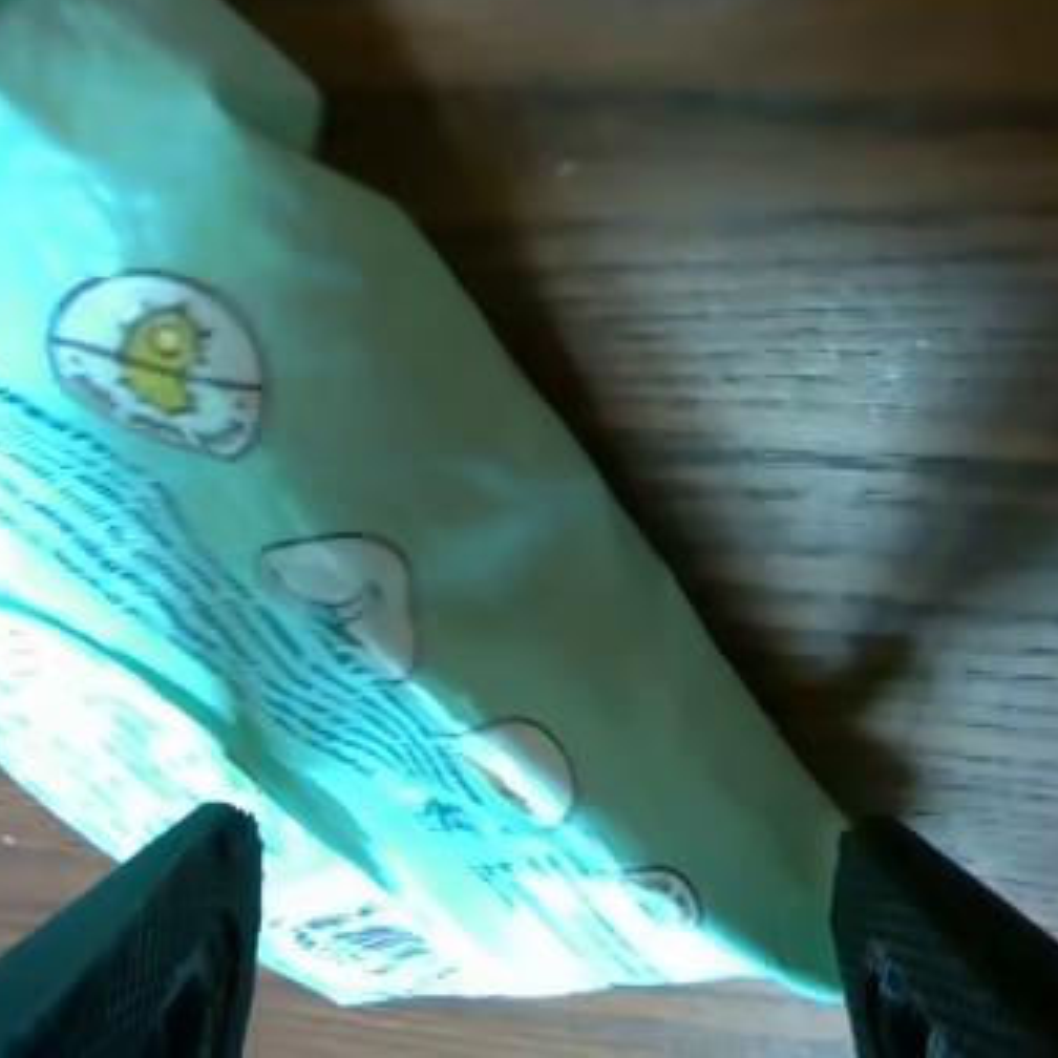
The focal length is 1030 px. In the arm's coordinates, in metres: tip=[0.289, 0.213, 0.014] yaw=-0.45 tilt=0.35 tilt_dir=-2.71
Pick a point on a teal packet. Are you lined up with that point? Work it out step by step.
Teal packet: at (70, 369)
Spot straight below the gripper: (552, 861)
Error right in the picture: about -0.037 m
Error up in the picture: about 0.047 m
Picture right, in the arm's axes = (cos(yaw), sin(yaw)) = (cos(-0.45), sin(-0.45)) = (0.900, -0.435)
Picture up, in the arm's axes = (-sin(yaw), cos(yaw)) = (0.435, 0.900)
Move = error right * picture right + error up * picture up = -0.037 * (0.900, -0.435) + 0.047 * (0.435, 0.900) = (-0.013, 0.058) m
New position = tip + move = (0.289, 0.213) + (-0.013, 0.058) = (0.276, 0.271) m
Length of the move = sqrt((-0.013)^2 + 0.058^2) = 0.059 m
Lined up (within 0.02 m)? 0.059 >= 0.02, so no
